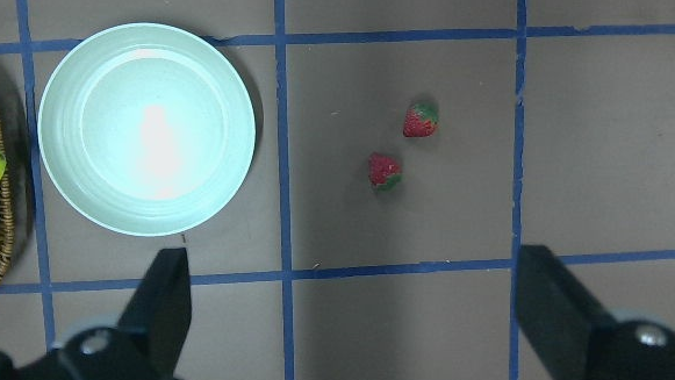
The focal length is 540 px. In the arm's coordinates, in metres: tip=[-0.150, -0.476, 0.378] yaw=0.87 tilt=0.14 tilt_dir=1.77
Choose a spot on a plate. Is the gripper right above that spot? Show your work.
Plate: at (146, 128)
Going straight down, the gripper lands at: (300, 128)
Offset right in the picture ≈ -0.146 m
Offset up in the picture ≈ 0.004 m
Picture right, in the arm's axes = (cos(yaw), sin(yaw)) = (cos(0.87), sin(0.87)) = (0.645, 0.764)
Picture up, in the arm's axes = (-sin(yaw), cos(yaw)) = (-0.764, 0.645)
Move = offset right × picture right + offset up × picture up = -0.146 × (0.645, 0.764) + 0.004 × (-0.764, 0.645) = (-0.097, -0.109) m
Goal = tip + move = (-0.150, -0.476) + (-0.097, -0.109) = (-0.247, -0.585) m
Distance to move = √((-0.097)² + (-0.109)²) = 0.146 m
Lined up (within 0.02 m)? 0.146 ≥ 0.02, so no
